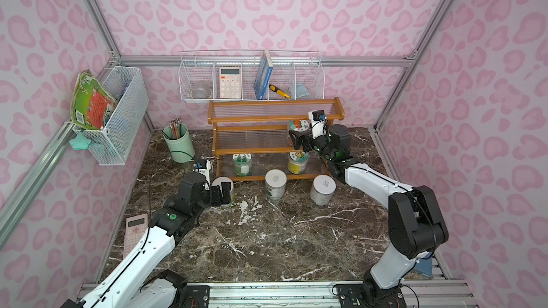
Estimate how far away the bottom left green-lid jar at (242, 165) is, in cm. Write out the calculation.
True size: about 10.6 cm
Endpoints: (242, 153), (242, 177)
Size in pixels = 177 - 153 = 24 px
Focal length: about 240 px
Distance from the camera = focal length * true size / size in pixels = 240 * 10.6 / 24 = 106.0 cm
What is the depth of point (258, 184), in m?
1.02
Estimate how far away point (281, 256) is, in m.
0.84
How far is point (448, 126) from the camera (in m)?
0.84
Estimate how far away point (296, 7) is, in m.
0.84
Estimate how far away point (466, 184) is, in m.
0.78
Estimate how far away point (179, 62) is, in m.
0.93
